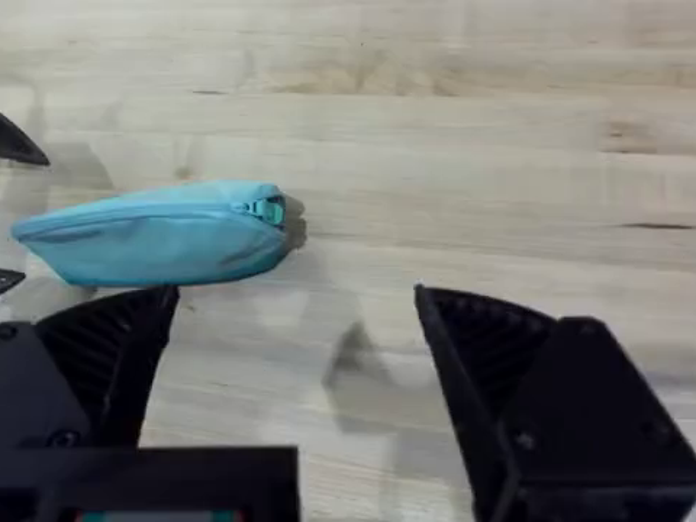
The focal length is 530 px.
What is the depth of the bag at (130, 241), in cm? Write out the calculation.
Real size: about 21.0 cm
Opposite edges: (33, 252), (282, 224)
Size in the image = sqrt((282 - 33)^2 + (252 - 224)^2) = 251 px
Depth = focal length * real size / size in the image = 530 * 21.0 / 251 = 44.3 cm
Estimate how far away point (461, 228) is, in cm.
44.1
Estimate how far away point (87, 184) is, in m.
0.533
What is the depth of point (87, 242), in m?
0.432
